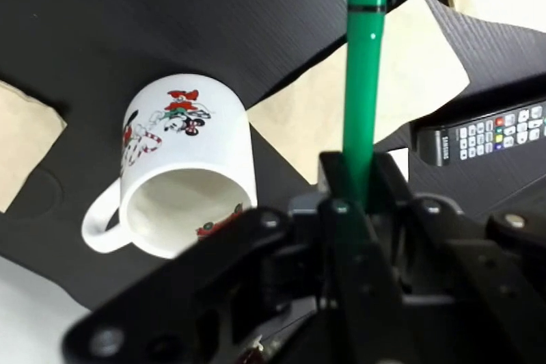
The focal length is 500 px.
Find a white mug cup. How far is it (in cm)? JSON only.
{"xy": [190, 146], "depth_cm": 31.5}
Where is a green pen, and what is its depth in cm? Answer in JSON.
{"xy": [365, 36], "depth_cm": 14.2}
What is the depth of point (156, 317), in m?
0.09
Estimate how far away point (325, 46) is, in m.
0.39
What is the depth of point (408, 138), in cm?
45.8
